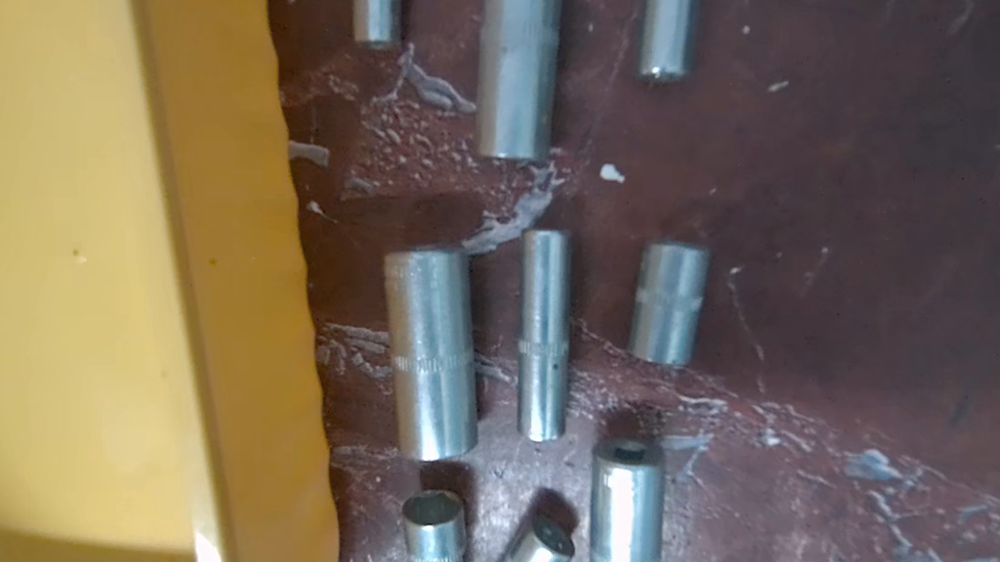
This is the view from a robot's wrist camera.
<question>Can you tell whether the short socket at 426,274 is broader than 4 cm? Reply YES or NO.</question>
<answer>NO</answer>
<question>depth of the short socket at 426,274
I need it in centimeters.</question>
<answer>13.9 cm</answer>
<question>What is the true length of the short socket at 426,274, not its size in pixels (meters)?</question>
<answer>0.047 m</answer>
